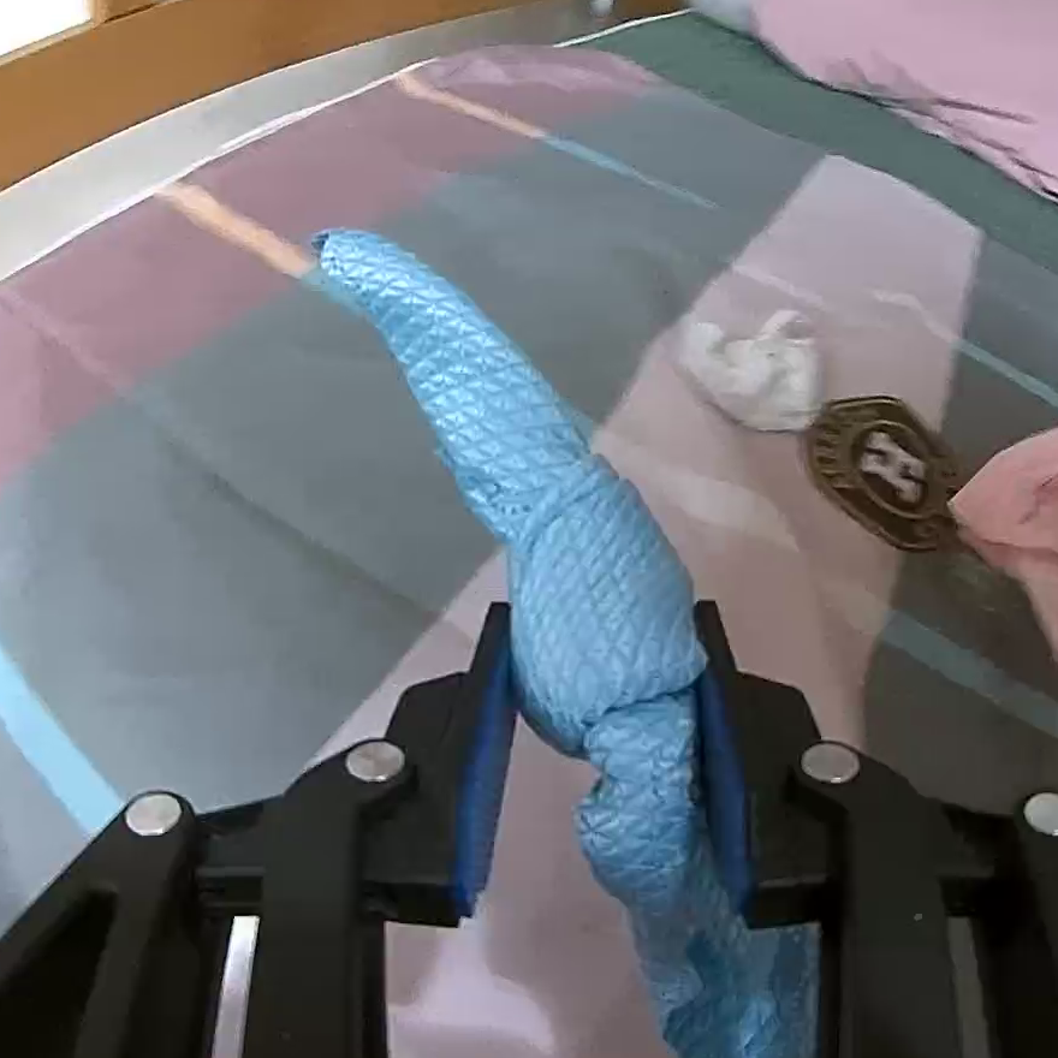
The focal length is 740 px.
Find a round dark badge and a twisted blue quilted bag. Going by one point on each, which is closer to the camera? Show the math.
Round dark badge: at (889, 469), depth ≈ 29.2 cm
Twisted blue quilted bag: at (510, 439), depth ≈ 12.4 cm
Compare the depths: 12.4 < 29.2
Answer: twisted blue quilted bag
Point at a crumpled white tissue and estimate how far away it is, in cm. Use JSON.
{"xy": [750, 361], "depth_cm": 27.7}
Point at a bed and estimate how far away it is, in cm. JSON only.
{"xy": [149, 535], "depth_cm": 20.6}
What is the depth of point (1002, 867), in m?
0.062
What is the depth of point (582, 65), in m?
0.546
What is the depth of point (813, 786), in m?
0.073
